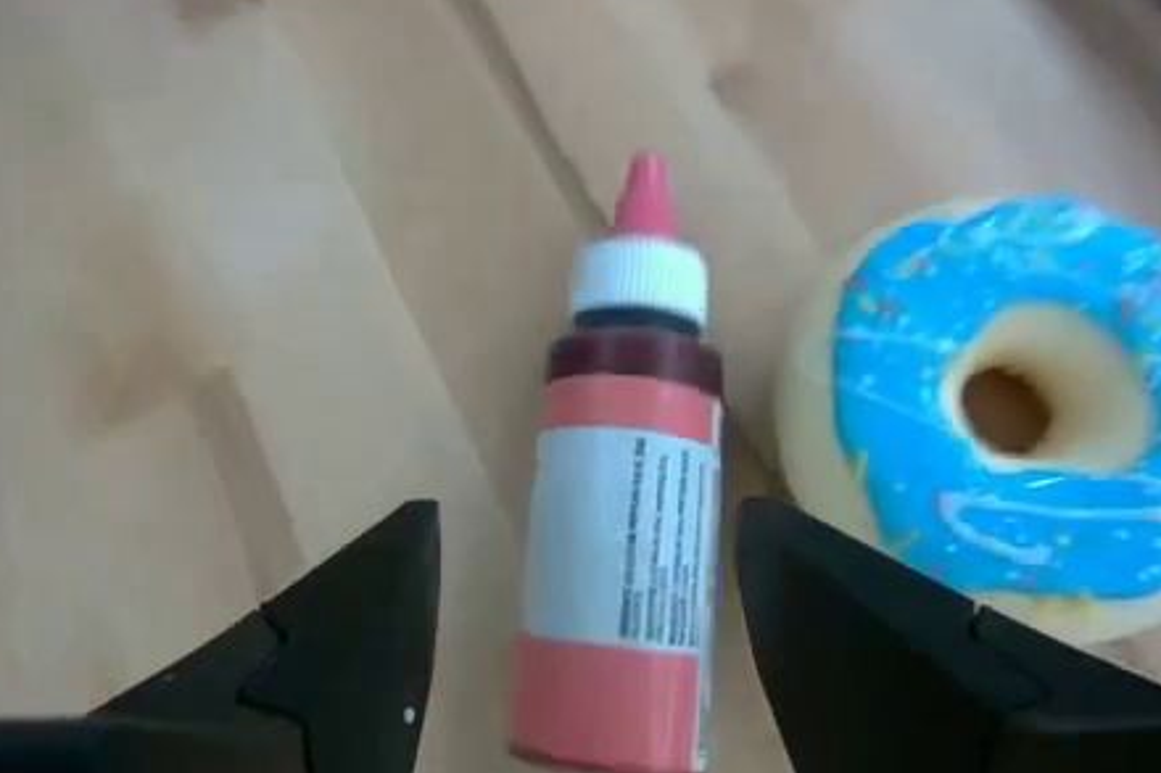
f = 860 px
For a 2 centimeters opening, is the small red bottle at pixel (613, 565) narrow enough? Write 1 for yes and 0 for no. 0
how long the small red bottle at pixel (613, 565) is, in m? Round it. close to 0.12 meters
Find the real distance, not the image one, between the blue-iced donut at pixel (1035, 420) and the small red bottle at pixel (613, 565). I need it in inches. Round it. Close to 3 inches.
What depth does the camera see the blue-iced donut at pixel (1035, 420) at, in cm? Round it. It's about 16 centimeters away.
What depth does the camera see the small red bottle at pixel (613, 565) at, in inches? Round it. The depth is 6 inches.
